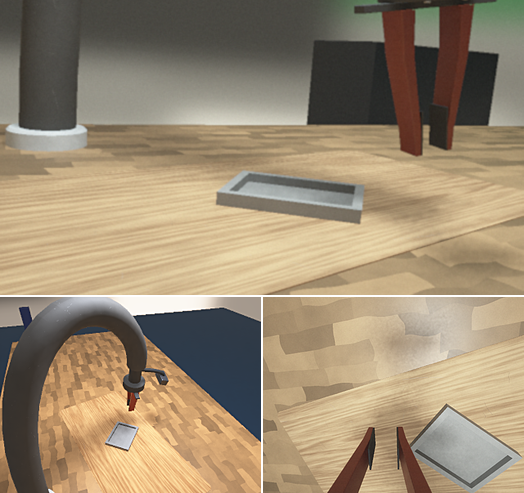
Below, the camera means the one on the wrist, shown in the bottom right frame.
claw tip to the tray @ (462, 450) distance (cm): 12.0
